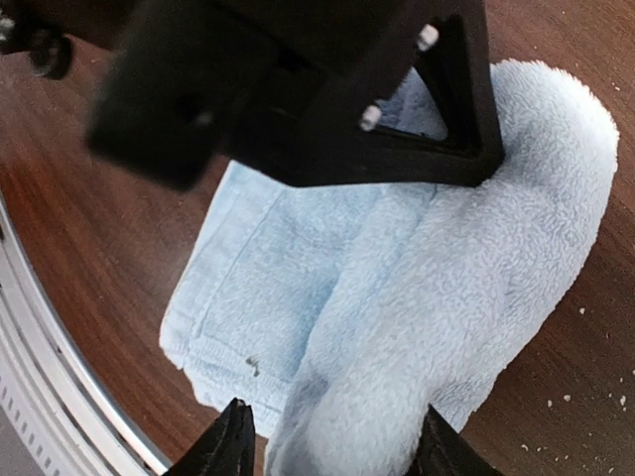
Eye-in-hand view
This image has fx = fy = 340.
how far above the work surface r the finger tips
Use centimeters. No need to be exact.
4 centimetres.
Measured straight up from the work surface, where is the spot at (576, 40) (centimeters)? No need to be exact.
0 centimetres.
